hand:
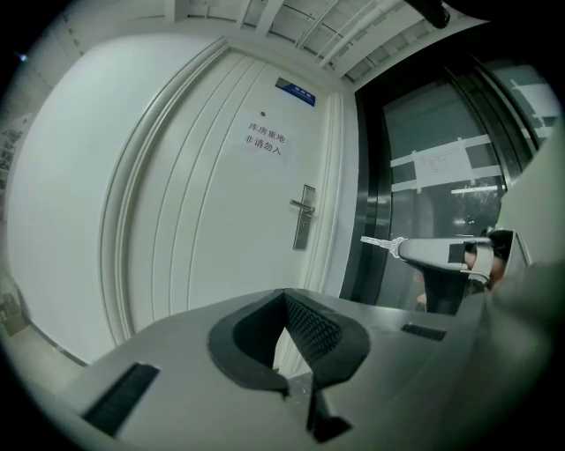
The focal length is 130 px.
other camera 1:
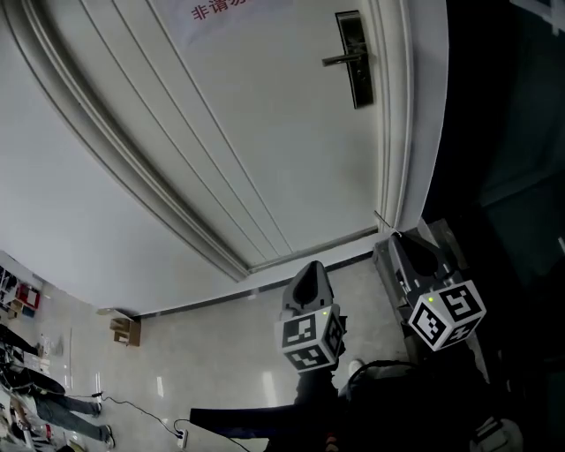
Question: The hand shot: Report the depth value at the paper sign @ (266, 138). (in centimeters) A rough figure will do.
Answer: around 58 cm

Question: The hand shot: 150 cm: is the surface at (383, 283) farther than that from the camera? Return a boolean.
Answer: false

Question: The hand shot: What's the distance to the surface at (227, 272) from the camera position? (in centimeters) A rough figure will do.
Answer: around 52 cm

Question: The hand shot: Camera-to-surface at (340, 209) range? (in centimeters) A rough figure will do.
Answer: around 72 cm

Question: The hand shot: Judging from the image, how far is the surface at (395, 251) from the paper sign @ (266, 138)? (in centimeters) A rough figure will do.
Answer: around 67 cm

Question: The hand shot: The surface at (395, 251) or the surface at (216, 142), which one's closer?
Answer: the surface at (395, 251)

